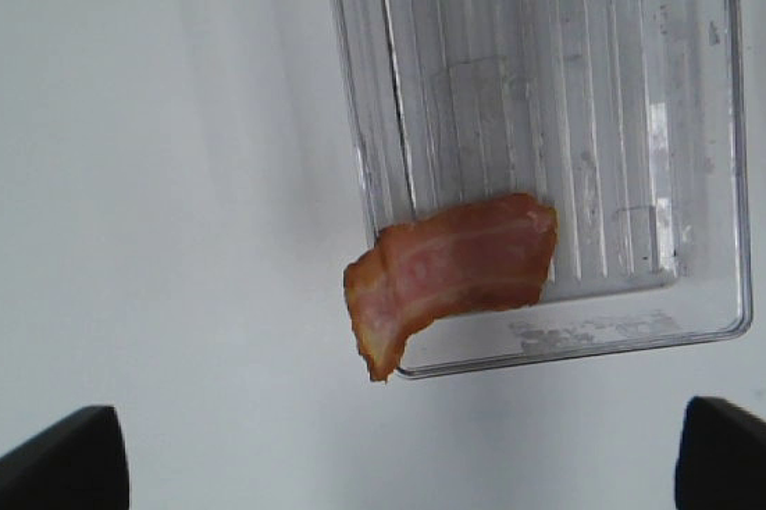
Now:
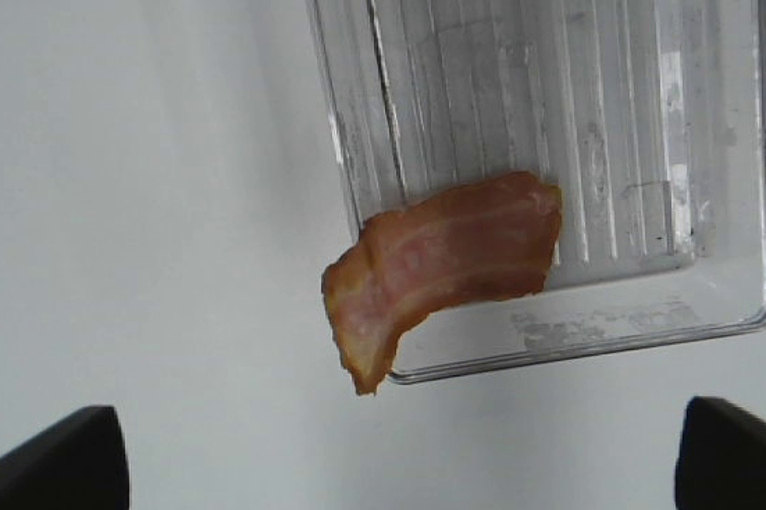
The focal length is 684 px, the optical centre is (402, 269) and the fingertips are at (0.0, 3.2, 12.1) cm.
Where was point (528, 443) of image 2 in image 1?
[524, 445]
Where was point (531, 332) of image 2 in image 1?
[528, 337]
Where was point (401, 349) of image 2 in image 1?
[408, 349]
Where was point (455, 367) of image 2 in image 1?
[458, 365]
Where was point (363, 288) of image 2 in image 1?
[378, 287]
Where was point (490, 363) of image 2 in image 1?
[490, 362]
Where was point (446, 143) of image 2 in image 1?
[454, 166]
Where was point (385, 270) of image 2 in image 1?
[396, 276]
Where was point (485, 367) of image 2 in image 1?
[486, 365]
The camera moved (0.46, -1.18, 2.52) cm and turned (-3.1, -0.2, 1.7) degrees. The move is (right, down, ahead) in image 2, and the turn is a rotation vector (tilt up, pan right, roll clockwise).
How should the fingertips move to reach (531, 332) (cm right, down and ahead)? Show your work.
Same point in image 1: (528, 337)
Lens distortion: small
Corrected for the turn = (528, 337) rotated by (3.1, 0.2, -1.7) degrees = (531, 296)
Parallax in y = 296 - 332 = -36 px
Pixels from centre = 296 - 269 = 27 px
Depth = (focal length * move down - pixels from centre * move ahead) / parallax = (684 * (-1.18) - 27 * 2.52) / (-36) = (-807.12 - 68.04) / (-36) = -875.16 / (-36) = 24.3 cm
Right of the camera = (x - centre x) * depth / focal length = (531 - 402) * 24.3 / 684 = 4.6 cm
Down from the camera = (y - centre y) * depth / focal length = (332 - 269) * 24.3 / 684 = 2.2 cm
From the fingertips = (right, down, depth) - fingertips = (4.6, 2.2, 24.3) - (0.0, 3.2, 12.1) = (4.6, -1.0, 12.2) cm
Between the fingers? no
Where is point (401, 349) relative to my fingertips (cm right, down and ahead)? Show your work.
Same point in image 1: (408, 349)
Lens distortion: small
Corrected for the turn = (408, 349) rotated by (3.1, 0.2, -1.7) degrees = (412, 311)
Parallax in y = 311 - 349 = -38 px
Pixels from centre = 311 - 269 = 42 px
Depth = (focal length * move down - pixels from centre * move ahead) / parallax = (684 * (-1.18) - 42 * 2.52) / (-38) = (-807.12 - 105.84) / (-38) = -912.96 / (-38) = 24.0 cm
Right of the camera = (x - centre x) * depth / focal length = (401 - 402) * 24.0 / 684 = 0.0 cm
Down from the camera = (y - centre y) * depth / focal length = (349 - 269) * 24.0 / 684 = 2.8 cm
From the fingertips = (right, down, depth) - fingertips = (0.0, 2.8, 24.0) - (0.0, 3.2, 12.1) = (0.0, -0.4, 11.9) cm
Between the fingers? no
